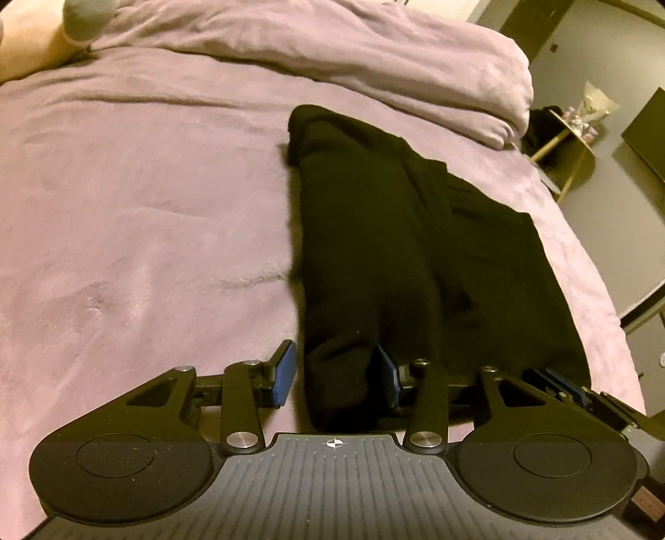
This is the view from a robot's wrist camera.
Operator: From this vantage point, how far off is point (155, 89)? Reply in plain English.
Robot: Point (155, 89) sits 10.2 inches from the camera.
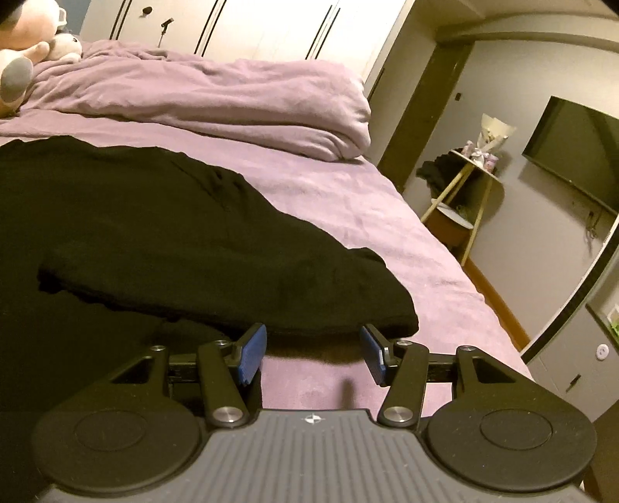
Operator: From this vantage point, how far off is point (106, 214)? Reply in plain English.
Robot: Point (106, 214) sits 8.0 inches from the camera.
